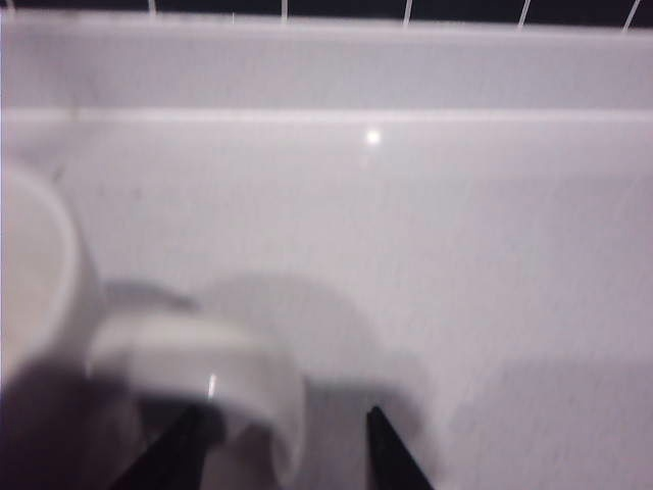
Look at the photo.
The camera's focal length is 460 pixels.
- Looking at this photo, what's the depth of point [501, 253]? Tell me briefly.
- From where the picture was taken, point [501, 253] is about 0.225 m away.
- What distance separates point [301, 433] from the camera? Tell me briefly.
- From where the picture was taken, point [301, 433] is about 0.152 m away.
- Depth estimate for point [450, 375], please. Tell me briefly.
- Point [450, 375] is at a depth of 0.172 m.
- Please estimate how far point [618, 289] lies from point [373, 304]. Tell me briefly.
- The distance of point [618, 289] from point [373, 304] is about 0.114 m.
